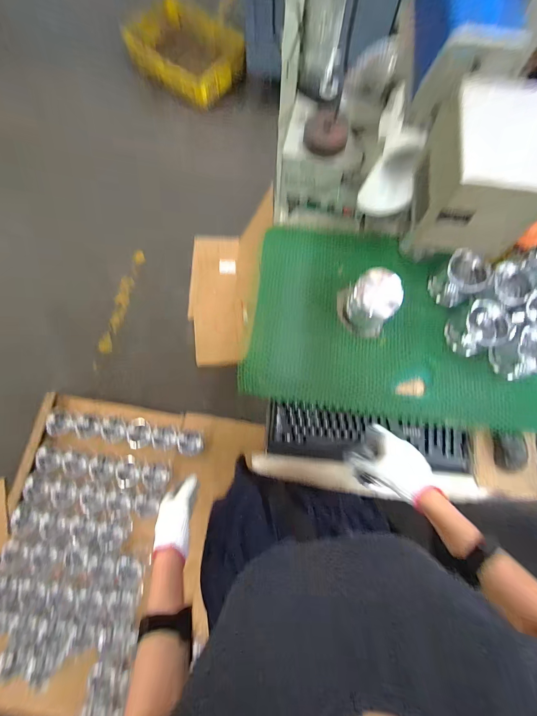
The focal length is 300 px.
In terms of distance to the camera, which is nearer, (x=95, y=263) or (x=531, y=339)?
(x=531, y=339)

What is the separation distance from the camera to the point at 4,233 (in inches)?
56.89

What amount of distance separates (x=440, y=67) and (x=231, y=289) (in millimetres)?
1306

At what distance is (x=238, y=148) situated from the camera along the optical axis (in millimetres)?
1948

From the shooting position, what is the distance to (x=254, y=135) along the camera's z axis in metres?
1.93

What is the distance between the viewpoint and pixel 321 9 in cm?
60.0

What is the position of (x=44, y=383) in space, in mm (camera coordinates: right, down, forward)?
(-1104, 127, 1497)

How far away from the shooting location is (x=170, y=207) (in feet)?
6.44

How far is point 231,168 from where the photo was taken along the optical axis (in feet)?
6.52

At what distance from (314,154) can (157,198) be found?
1610 mm

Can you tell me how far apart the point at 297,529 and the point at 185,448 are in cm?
84.8

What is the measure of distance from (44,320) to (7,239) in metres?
0.41

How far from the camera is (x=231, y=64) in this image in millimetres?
1811

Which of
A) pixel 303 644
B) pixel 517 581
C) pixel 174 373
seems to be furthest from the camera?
pixel 174 373

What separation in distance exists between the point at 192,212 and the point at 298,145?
1.61m

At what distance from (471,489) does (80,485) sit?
4.130ft

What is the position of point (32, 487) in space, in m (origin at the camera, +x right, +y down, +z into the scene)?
(-0.875, 0.482, 1.128)

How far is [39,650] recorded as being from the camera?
101.0cm

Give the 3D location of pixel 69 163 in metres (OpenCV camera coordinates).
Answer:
(-1.027, -1.004, 1.570)

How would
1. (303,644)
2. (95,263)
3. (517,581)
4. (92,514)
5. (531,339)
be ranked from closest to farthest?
(303,644) < (517,581) < (531,339) < (92,514) < (95,263)

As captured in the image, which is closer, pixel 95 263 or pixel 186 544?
pixel 186 544

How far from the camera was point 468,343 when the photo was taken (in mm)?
647

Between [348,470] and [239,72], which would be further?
[239,72]
